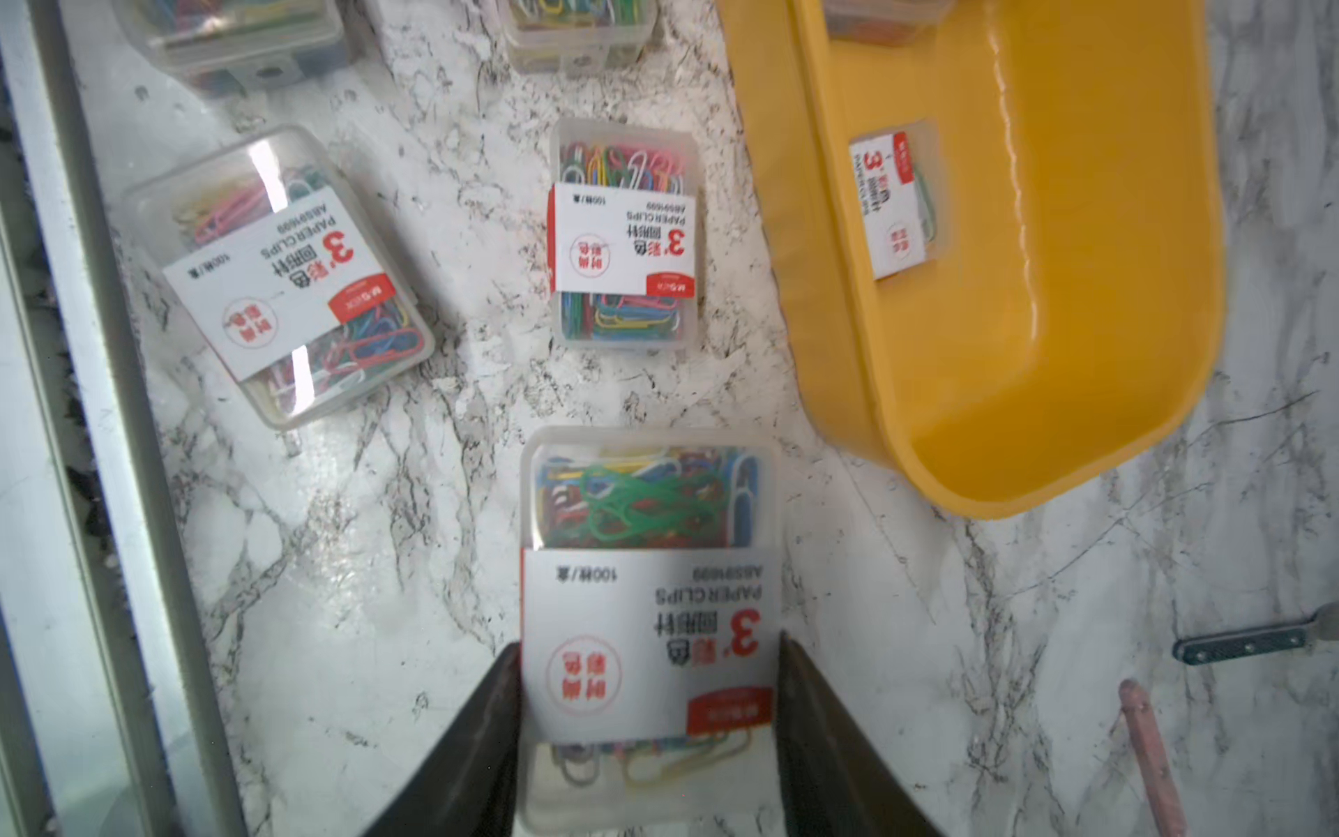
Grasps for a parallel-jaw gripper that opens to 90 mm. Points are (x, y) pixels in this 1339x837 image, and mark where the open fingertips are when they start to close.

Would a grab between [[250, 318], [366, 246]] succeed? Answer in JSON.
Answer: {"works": false, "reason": "too_narrow"}

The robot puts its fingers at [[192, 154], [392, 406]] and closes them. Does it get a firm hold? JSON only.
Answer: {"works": true}

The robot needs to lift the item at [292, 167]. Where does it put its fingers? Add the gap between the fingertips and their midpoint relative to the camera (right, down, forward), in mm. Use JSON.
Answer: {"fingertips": [[191, 343], [416, 226]], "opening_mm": 76, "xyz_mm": [-112, -38, 153]}

